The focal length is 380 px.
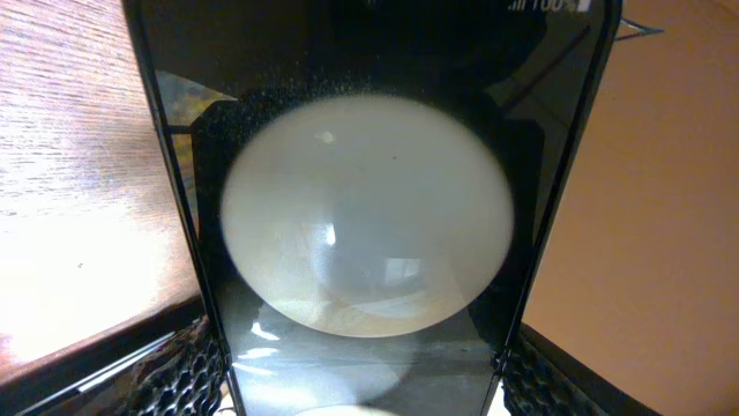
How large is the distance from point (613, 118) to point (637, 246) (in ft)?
0.872

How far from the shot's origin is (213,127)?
6.8 cm

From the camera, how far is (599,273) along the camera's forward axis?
0.785 metres

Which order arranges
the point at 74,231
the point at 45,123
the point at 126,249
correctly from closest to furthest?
the point at 45,123, the point at 74,231, the point at 126,249

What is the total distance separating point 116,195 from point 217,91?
0.533ft

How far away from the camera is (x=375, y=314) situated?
89 millimetres

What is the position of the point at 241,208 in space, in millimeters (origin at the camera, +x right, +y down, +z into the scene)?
(-26, 0, 75)

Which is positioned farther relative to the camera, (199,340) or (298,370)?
(298,370)

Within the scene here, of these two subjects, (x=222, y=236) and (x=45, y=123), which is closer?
(x=222, y=236)

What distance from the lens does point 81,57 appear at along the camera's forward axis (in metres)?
0.129

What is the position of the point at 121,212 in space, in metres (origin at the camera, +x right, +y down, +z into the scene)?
(-0.135, 0.002, 0.202)

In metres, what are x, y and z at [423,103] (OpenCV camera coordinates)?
(0.009, -0.019, 0.067)

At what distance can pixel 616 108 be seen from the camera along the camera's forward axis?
760 mm

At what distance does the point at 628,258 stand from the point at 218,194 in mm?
892

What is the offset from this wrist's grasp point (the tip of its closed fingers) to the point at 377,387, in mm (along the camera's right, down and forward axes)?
(3, 17, 11)

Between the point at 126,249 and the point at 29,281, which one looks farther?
the point at 126,249

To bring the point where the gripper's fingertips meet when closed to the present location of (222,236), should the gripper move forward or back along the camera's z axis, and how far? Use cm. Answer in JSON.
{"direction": "back", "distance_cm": 1.7}

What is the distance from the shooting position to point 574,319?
811mm

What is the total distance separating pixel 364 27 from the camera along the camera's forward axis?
6.1cm

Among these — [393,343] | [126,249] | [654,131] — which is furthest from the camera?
[654,131]

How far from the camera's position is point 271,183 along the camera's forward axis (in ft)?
0.239

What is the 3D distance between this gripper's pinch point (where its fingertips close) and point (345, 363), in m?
0.010

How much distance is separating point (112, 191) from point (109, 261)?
2.52 inches

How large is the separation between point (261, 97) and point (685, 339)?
95.9 centimetres

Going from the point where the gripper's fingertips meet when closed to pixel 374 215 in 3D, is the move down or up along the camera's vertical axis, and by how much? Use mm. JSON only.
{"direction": "up", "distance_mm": 32}

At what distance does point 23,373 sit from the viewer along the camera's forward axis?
0.247m

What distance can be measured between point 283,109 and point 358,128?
0.54 inches
